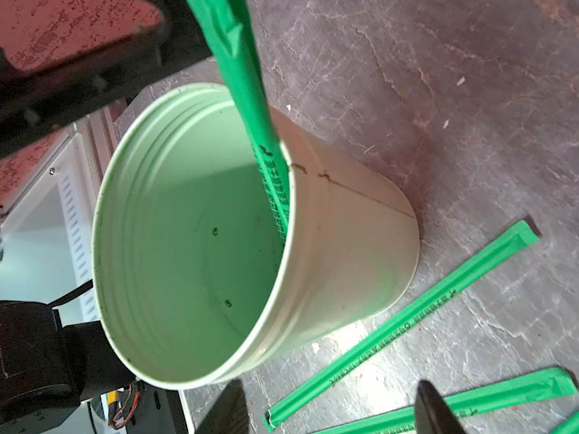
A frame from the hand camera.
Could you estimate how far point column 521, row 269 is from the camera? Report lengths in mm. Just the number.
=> 194
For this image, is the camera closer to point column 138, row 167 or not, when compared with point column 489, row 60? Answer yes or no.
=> yes
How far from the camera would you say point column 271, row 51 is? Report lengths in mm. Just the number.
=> 323
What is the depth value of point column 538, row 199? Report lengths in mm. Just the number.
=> 191
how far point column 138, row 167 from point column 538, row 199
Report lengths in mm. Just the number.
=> 220
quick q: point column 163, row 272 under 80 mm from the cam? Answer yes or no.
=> no
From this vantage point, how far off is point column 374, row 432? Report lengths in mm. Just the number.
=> 236
